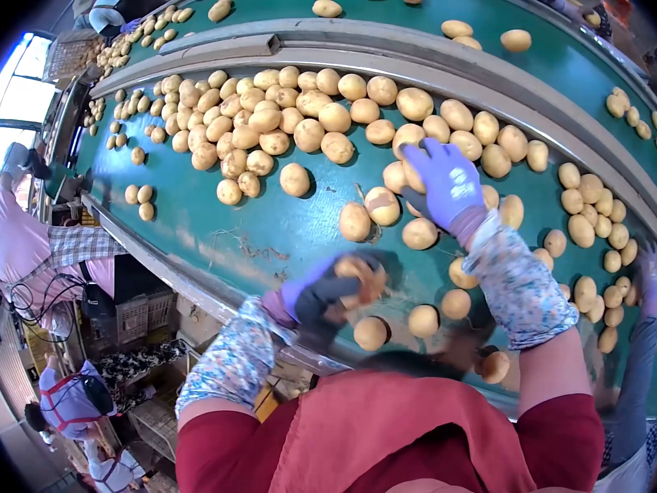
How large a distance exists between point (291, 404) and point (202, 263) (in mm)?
391

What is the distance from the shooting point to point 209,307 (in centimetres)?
47.4

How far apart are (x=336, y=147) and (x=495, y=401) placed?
0.55 metres

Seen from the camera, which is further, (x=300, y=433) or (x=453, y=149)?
(x=453, y=149)

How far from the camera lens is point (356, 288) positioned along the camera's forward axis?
11.56 inches

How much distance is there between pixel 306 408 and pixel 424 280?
28.3 centimetres

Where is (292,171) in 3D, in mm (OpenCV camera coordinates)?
(-63, -131, 425)

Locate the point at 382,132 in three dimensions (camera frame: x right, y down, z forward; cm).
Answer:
(8.7, -18.9, 38.1)

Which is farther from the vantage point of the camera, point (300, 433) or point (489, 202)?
point (489, 202)

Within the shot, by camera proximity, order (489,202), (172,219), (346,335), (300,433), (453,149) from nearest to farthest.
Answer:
(300,433), (453,149), (489,202), (346,335), (172,219)

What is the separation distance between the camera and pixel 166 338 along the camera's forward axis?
1630mm

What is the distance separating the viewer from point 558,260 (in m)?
0.31

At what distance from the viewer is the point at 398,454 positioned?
0.546 ft

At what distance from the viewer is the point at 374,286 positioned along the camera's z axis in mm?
323

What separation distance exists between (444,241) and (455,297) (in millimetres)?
98

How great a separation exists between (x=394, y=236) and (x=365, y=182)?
0.368 ft

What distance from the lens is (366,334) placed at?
15.50 inches

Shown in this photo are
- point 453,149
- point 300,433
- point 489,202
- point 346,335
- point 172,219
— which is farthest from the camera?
point 172,219

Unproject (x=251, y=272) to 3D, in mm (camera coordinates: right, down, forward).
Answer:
(-159, 53, 498)

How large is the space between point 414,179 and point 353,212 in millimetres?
111

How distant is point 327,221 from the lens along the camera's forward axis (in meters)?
0.46

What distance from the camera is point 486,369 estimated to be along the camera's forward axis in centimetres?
34.1

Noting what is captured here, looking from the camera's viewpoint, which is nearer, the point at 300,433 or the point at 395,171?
the point at 300,433
